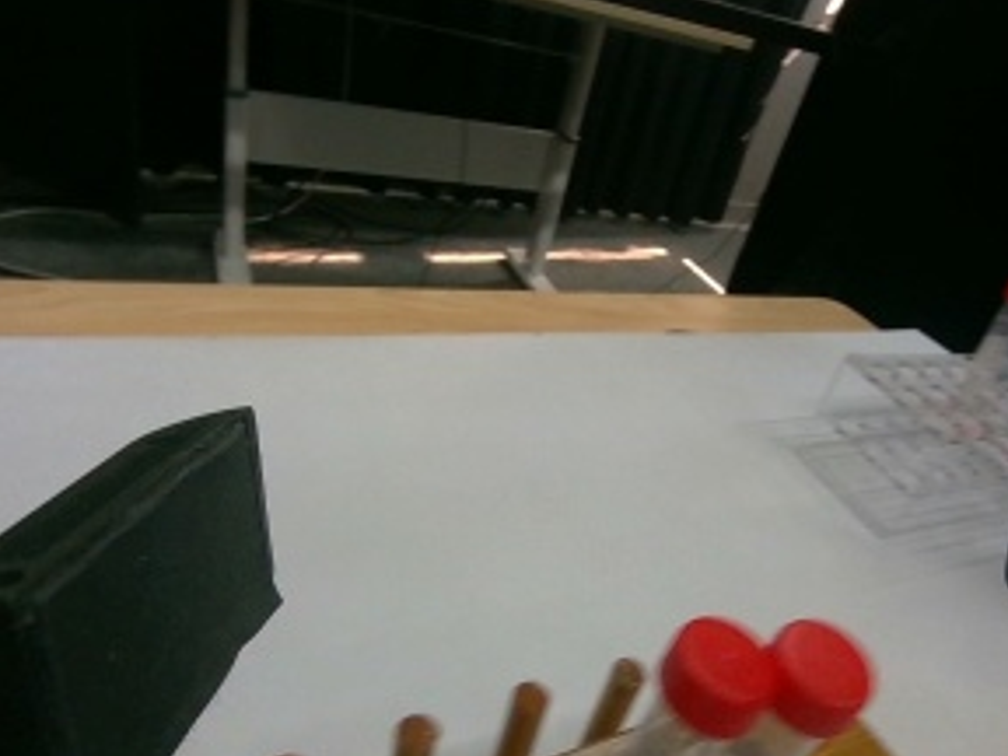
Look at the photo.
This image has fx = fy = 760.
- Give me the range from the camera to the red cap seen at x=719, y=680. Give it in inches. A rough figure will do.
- Approximately 5 inches
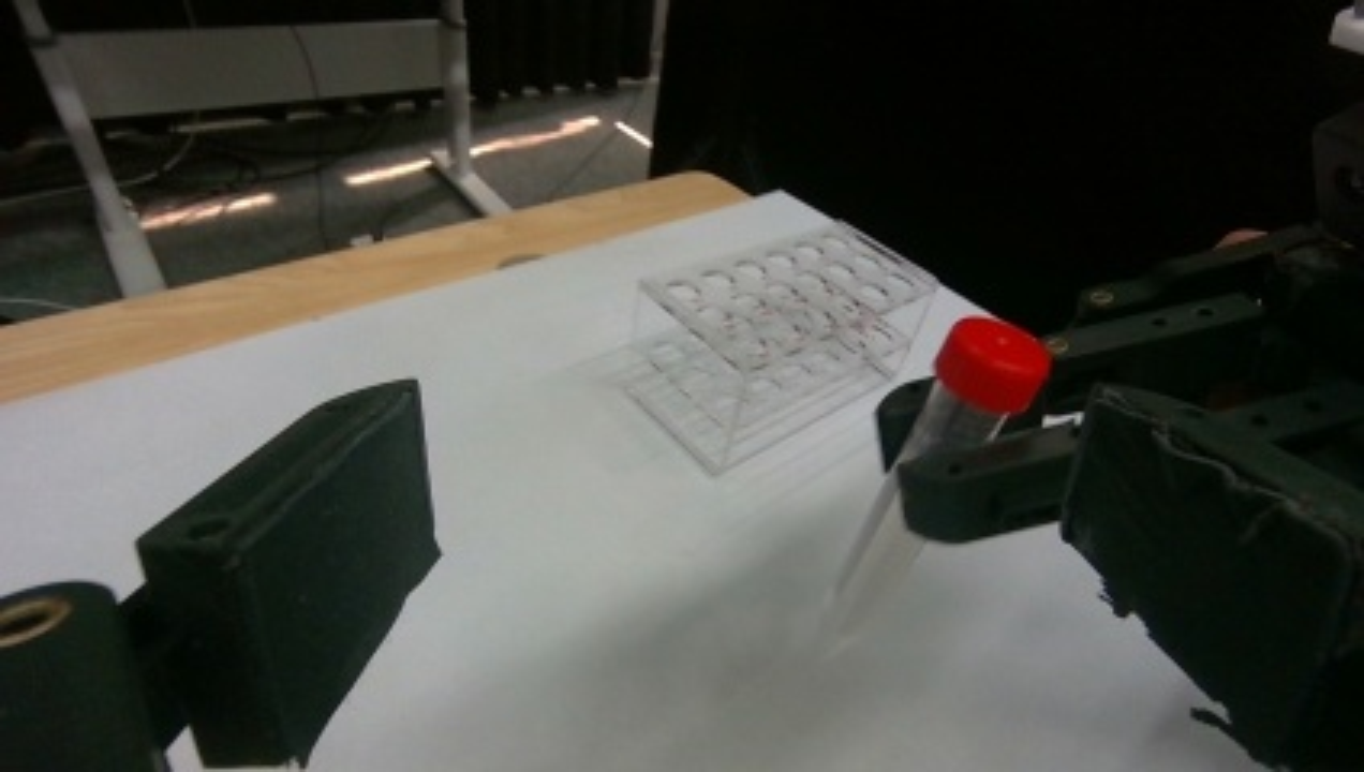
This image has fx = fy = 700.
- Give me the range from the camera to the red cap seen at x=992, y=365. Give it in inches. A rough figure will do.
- Approximately 5 inches
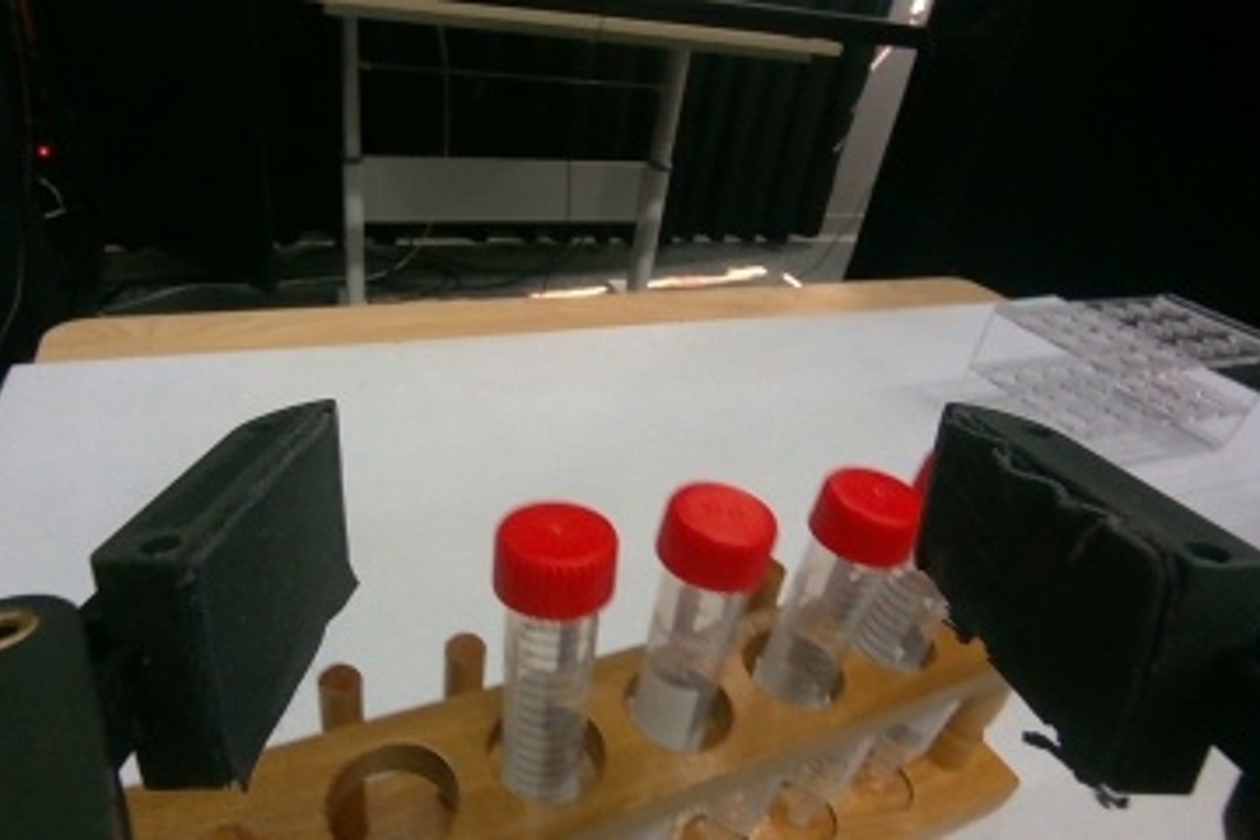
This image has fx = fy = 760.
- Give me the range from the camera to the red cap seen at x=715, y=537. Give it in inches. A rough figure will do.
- Approximately 5 inches
